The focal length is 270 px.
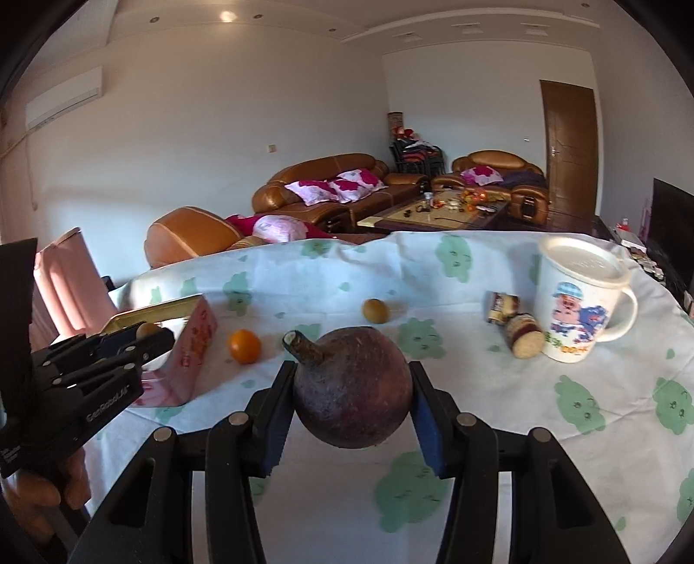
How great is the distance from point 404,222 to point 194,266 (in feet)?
4.69

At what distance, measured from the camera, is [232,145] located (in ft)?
7.21

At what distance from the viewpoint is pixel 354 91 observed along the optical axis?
314.7cm

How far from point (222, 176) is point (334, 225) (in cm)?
128.8

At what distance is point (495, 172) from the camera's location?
9.256 ft

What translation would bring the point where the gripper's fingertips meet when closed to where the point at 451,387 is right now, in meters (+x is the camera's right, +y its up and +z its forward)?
(0.083, -0.037, 0.071)

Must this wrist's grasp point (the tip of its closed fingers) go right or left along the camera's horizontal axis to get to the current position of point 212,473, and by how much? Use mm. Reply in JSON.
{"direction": "left", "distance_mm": 35}

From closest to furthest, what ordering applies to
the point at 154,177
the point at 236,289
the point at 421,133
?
the point at 236,289, the point at 154,177, the point at 421,133

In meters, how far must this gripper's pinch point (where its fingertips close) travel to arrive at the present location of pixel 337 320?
0.18

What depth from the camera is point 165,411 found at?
0.682ft

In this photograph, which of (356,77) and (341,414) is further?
(356,77)

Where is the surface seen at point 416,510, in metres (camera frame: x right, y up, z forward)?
(0.040, -0.130, 0.121)

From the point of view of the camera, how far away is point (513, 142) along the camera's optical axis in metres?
2.92

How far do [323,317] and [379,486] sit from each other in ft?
0.68

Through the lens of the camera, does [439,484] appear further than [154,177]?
No

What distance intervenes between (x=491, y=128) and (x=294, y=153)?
2.95 m

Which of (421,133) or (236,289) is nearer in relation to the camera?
(236,289)

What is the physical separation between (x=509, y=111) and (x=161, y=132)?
441.5cm

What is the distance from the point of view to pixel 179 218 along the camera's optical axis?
1.18 m

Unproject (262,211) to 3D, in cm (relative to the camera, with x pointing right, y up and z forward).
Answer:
(-88.6, 88.3, 249.1)

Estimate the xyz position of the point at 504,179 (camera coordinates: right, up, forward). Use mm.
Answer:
(1986, 1523, 2756)

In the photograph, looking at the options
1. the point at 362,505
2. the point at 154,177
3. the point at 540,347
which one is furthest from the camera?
the point at 154,177

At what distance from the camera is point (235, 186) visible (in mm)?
2383

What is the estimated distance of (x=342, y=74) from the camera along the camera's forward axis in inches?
113.56

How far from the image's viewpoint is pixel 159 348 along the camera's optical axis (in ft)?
0.54

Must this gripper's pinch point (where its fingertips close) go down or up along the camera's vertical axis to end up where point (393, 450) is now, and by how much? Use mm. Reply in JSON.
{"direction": "down", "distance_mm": 70}

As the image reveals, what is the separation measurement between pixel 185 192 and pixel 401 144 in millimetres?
3157
